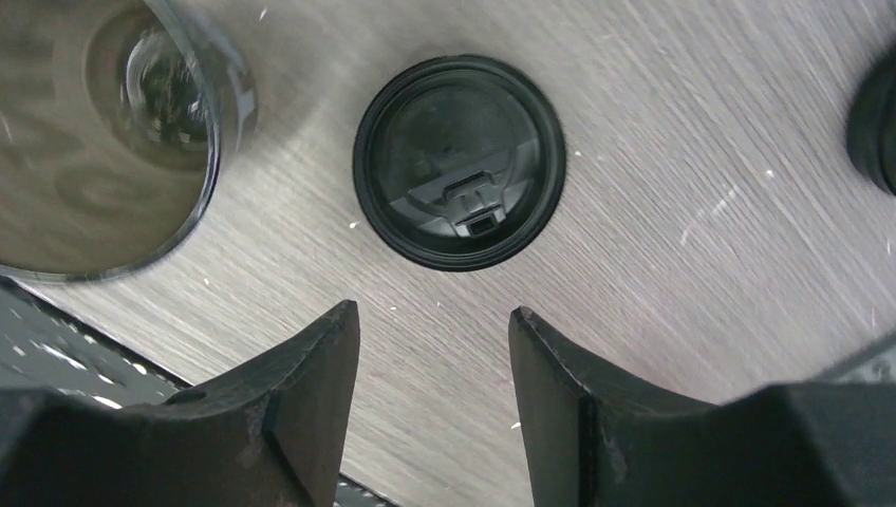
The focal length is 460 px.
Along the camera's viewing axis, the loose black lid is 20.9 cm out.
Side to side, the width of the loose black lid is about 9.7 cm.
